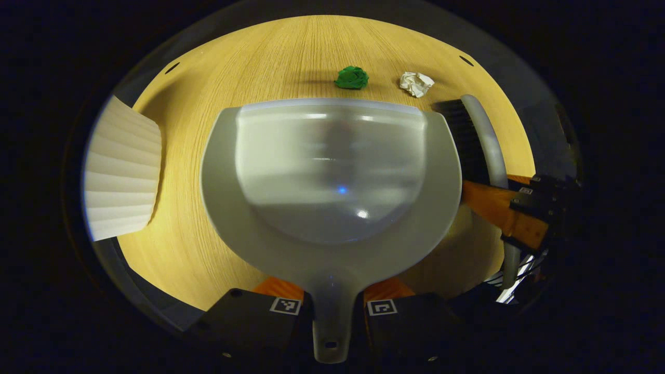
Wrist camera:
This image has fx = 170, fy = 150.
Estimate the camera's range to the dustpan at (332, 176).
16.4 cm
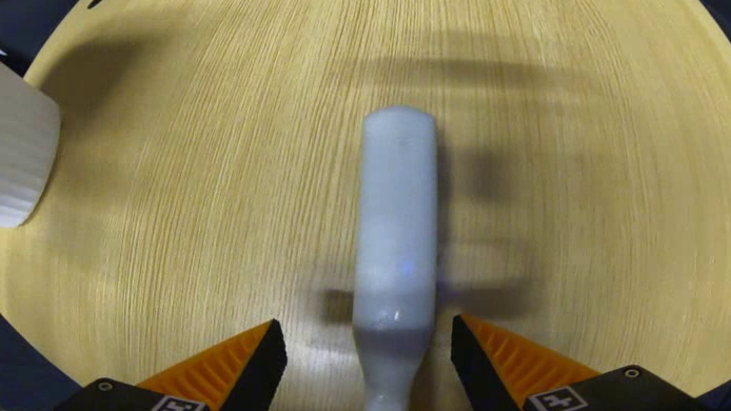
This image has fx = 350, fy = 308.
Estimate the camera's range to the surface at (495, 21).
20.8 cm
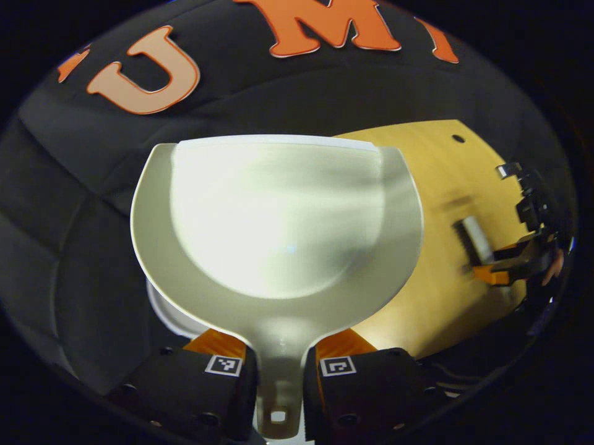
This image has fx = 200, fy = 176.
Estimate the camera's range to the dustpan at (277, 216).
15.3 cm
